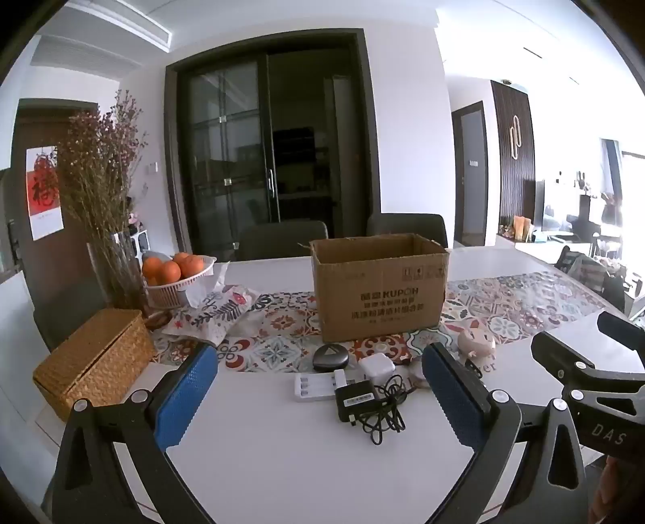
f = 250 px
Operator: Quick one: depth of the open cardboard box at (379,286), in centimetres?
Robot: 39.0
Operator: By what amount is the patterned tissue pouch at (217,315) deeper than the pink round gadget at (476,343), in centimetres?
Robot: 12.5
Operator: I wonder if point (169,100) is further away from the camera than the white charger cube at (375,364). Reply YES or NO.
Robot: YES
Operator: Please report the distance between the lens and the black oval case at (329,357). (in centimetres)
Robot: 36.2
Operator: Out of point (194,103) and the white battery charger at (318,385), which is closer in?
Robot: white battery charger at (318,385)
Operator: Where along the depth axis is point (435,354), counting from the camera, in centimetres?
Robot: 9.1
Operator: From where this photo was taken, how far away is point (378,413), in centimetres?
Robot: 25.7
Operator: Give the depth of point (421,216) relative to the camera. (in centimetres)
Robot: 105.4
